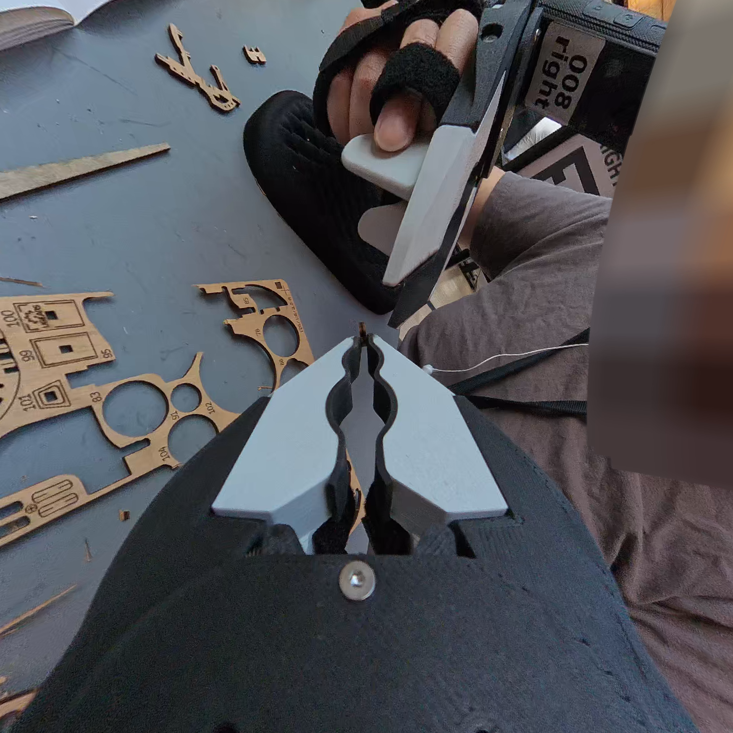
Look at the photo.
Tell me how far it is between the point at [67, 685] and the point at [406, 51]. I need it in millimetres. about 201 millimetres
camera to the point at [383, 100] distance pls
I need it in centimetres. about 13 centimetres
